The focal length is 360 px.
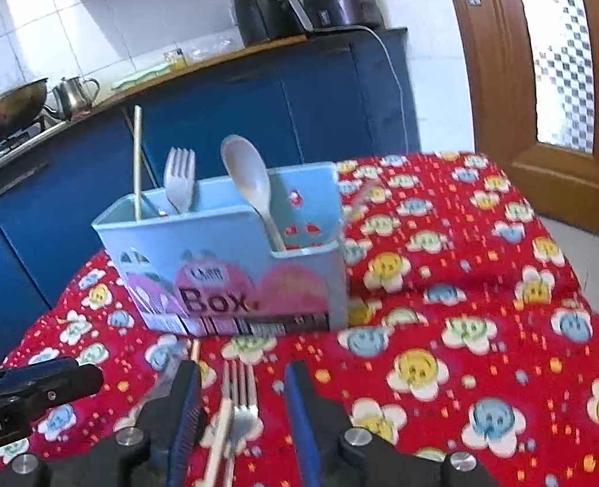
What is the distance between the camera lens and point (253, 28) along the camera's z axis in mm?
1169

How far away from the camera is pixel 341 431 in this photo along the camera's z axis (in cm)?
8.3

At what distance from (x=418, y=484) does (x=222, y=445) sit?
0.157 meters

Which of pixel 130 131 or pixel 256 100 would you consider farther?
pixel 256 100

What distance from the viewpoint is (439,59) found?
130.9 centimetres

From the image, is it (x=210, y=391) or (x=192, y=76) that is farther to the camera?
(x=192, y=76)

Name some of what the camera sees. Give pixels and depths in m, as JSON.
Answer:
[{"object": "light blue utensil box", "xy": [234, 266], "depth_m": 0.240}, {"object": "chopstick", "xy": [137, 162], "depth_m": 0.296}, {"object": "fork", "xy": [243, 400], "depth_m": 0.216}, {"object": "pale spoon", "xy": [249, 185], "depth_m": 0.265}]

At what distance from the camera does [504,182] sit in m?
0.397

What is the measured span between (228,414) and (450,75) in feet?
5.143

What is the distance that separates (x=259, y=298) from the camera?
0.253 metres

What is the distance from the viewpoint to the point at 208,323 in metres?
0.273

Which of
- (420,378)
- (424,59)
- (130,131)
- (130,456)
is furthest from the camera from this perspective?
(424,59)

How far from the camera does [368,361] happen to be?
0.736 ft

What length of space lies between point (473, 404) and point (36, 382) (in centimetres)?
24.7

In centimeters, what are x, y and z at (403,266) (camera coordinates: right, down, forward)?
(9.0, 1.9, 29.9)

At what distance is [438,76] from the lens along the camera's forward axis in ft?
4.490

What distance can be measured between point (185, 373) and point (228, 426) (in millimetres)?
120

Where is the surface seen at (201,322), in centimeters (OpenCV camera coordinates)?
(-7.8, 6.4, 27.3)
